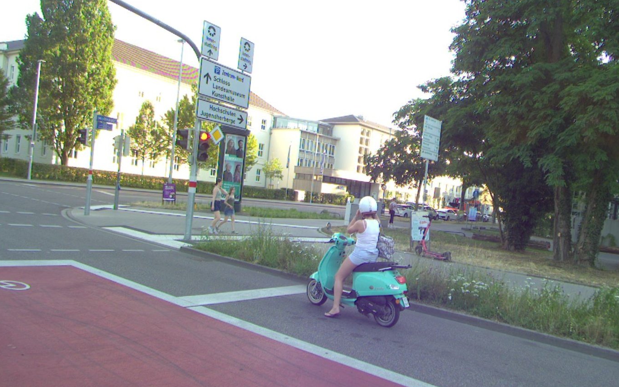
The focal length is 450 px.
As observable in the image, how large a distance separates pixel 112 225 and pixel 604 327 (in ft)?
45.2

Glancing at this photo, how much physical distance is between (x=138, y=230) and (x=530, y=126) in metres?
12.7

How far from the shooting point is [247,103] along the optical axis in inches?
551

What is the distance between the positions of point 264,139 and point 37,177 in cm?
4096

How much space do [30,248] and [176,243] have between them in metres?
3.65

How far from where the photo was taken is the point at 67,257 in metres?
8.68

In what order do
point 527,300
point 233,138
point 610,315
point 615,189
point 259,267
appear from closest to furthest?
point 610,315 → point 527,300 → point 259,267 → point 615,189 → point 233,138

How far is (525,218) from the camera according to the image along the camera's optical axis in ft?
61.6

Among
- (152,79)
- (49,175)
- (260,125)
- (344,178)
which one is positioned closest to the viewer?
(49,175)

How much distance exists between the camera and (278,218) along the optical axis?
81.7ft

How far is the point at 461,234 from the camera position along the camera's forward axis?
27.8 meters

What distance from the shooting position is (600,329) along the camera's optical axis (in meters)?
6.06

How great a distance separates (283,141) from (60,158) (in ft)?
125

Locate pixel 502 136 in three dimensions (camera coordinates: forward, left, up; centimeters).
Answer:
(1598, -711, 203)

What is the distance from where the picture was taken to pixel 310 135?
76306mm

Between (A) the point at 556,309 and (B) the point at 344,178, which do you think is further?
(B) the point at 344,178

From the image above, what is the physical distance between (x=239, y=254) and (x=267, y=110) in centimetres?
6784

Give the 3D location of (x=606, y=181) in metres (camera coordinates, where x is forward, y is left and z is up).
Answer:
(13.97, -9.81, 0.39)

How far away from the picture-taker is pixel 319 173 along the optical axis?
6521 centimetres

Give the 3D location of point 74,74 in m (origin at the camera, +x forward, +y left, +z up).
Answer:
(39.58, 19.20, 9.38)

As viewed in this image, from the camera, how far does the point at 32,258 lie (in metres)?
8.18

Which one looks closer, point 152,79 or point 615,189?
point 615,189

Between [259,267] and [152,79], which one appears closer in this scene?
[259,267]
